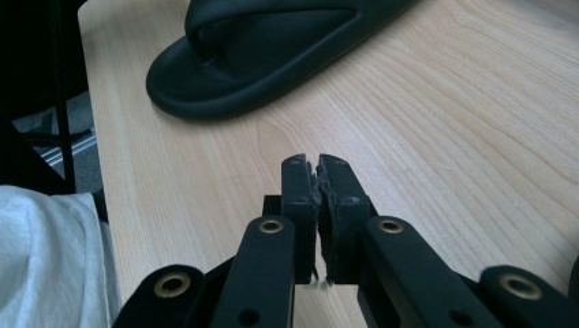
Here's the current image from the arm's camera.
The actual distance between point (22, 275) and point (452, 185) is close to 26.8 cm.
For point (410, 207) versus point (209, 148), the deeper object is point (209, 148).
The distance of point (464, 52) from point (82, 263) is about 31.5 cm.
